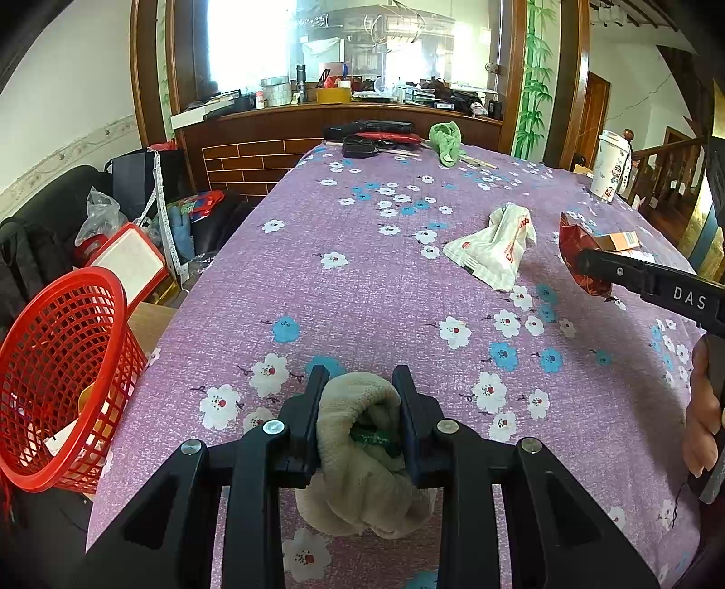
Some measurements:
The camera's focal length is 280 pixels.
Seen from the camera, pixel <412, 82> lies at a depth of 710 millimeters.
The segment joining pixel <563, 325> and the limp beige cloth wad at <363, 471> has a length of 196 millimeters.
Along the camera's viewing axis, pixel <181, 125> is 735 millimeters out.
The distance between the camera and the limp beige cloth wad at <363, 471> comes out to 79 millimeters.
